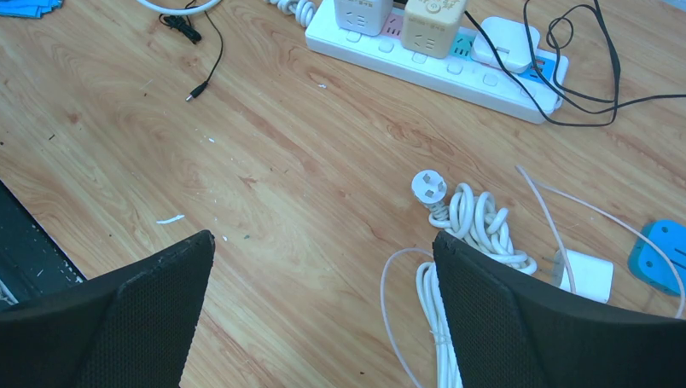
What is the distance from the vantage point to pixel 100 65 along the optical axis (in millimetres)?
497

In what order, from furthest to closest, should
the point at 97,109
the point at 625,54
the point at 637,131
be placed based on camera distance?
the point at 97,109
the point at 625,54
the point at 637,131

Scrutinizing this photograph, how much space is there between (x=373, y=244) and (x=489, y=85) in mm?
218

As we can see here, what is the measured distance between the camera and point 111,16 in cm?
52.1

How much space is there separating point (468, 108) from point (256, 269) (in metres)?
0.306

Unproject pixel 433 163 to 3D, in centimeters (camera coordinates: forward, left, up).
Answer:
(41.8, -10.3, 3.5)

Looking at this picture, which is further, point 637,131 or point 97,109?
point 97,109

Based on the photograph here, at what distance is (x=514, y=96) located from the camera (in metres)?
0.401

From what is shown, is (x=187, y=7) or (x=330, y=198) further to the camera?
(x=187, y=7)

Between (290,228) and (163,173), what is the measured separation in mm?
175

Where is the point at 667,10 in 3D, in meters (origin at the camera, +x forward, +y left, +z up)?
(0.453, -0.399, 0.226)

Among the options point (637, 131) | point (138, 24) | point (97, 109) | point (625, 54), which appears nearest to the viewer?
point (637, 131)

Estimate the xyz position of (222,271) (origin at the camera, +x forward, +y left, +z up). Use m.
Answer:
(0.400, 0.132, -0.085)

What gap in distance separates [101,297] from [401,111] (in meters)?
0.401

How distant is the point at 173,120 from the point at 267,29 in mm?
175

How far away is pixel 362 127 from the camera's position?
0.438 metres

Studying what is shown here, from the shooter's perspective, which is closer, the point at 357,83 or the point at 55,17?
the point at 357,83

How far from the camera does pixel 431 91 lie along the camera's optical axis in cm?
44.5

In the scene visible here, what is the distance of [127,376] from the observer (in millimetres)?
88

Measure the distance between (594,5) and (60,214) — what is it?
715mm

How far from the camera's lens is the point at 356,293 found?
383 millimetres

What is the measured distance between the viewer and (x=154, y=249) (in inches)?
16.27

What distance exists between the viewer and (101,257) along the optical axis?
41.5 centimetres
